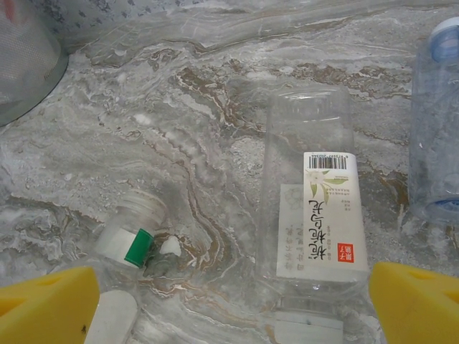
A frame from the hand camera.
- How much lateral travel brings the tool tip in line with the white label located at <320, 221>? Measure in m. No need to be exact.
- The sideways correction needed to align the end effector with the white label located at <320, 221> is 0.06 m right.
- Distance of the white label located at <320, 221> from the lens? Measure in m. No need to be exact.
- From the viewpoint of this photo, the white label located at <320, 221> is 0.18 m away.
